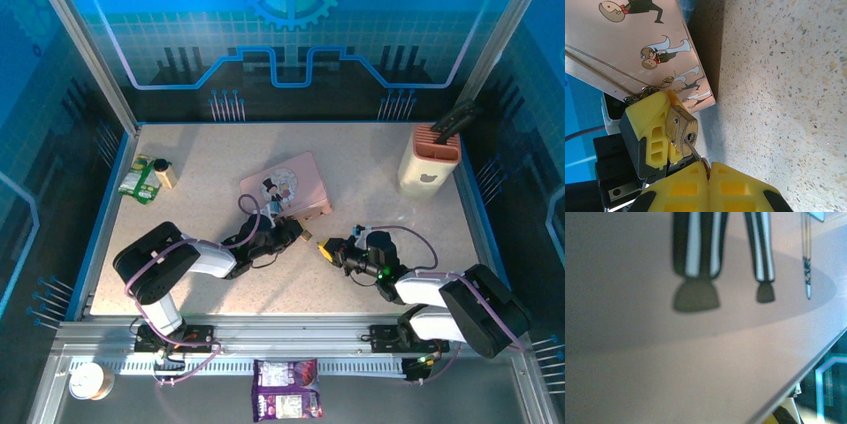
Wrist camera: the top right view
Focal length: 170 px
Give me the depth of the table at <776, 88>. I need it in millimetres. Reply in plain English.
Along the camera's viewing axis, the table at <776, 88> is 136 millimetres out.

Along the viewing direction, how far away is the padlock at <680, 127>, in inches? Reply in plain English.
The estimated depth of the padlock at <680, 127> from the camera is 4.7 inches.

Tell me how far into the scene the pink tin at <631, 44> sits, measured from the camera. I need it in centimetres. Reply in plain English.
The depth of the pink tin at <631, 44> is 11.3 centimetres.

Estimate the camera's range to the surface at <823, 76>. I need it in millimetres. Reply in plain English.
In camera coordinates, the surface at <823, 76> has a depth of 97 millimetres.

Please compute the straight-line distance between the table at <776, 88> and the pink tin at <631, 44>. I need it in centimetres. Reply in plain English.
The 3D distance between the table at <776, 88> and the pink tin at <631, 44> comes to 11.1 centimetres.

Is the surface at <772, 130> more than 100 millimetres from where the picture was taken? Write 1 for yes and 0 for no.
1

